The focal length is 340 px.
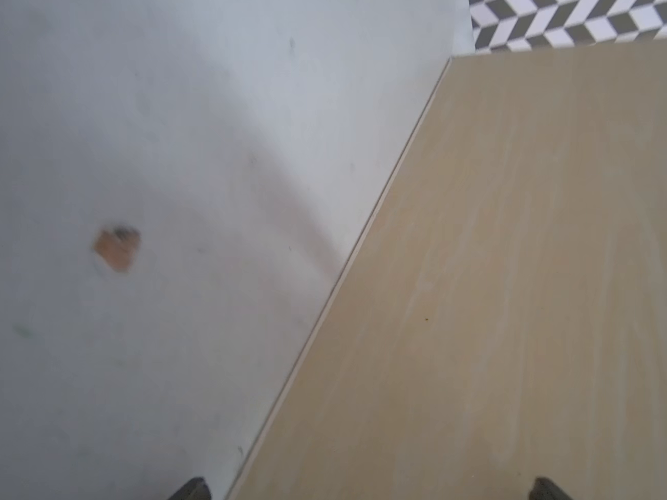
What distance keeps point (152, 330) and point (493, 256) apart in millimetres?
138

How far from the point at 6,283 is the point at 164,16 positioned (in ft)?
0.245

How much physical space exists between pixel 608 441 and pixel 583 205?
0.323 ft

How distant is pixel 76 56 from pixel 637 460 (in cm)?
17.0

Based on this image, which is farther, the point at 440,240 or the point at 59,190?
the point at 440,240

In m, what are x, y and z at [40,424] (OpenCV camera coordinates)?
(-0.066, 0.037, 0.076)

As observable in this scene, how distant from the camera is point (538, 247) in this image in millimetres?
148

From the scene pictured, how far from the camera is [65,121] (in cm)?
8.0

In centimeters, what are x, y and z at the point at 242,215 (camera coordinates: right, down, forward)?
(-3.3, -1.1, 12.9)

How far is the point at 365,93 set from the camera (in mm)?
217

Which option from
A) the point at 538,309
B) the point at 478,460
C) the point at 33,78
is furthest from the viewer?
the point at 538,309

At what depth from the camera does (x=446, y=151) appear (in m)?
0.223

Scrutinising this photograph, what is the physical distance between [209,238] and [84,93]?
4.7cm

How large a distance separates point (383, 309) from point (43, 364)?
0.393 ft

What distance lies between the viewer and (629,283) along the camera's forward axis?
0.123 meters

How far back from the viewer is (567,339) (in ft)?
0.383

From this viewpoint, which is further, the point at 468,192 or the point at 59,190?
the point at 468,192

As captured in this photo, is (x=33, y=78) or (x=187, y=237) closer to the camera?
(x=33, y=78)

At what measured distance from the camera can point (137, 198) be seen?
0.311 ft

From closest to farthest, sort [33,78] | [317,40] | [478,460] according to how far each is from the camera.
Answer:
[33,78], [478,460], [317,40]

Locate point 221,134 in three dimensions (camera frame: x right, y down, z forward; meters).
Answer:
(-0.037, -0.035, 0.119)

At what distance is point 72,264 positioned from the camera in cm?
8.2

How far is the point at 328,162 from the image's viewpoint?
184mm
